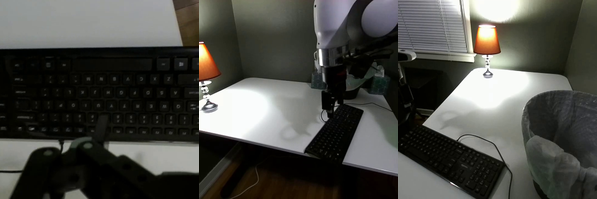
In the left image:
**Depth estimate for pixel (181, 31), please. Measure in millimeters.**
Depth: 975 mm.

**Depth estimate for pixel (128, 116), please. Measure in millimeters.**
Depth: 318 mm.

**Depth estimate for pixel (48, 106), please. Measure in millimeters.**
Depth: 343 mm.

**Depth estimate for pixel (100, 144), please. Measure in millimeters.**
Depth: 123 mm.

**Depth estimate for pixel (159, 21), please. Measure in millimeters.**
Depth: 303 mm.

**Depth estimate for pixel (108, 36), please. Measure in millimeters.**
Depth: 323 mm.

